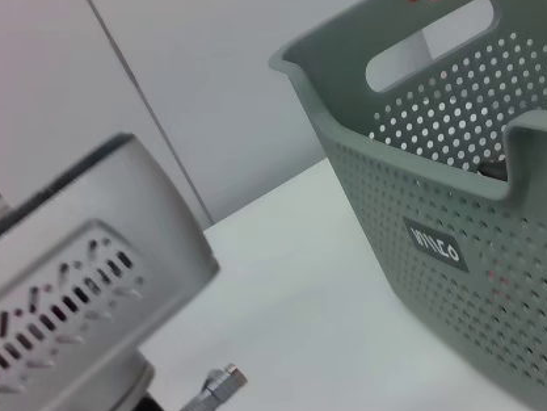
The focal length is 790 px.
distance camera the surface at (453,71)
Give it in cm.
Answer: 58.1 centimeters
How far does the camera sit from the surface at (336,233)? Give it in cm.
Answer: 70.2 centimeters
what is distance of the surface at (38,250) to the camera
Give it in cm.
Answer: 22.3 centimeters
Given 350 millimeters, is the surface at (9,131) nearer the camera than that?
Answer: nope
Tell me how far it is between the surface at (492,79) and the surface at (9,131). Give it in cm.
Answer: 45.8 centimeters
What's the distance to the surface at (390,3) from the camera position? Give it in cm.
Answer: 55.4 centimeters
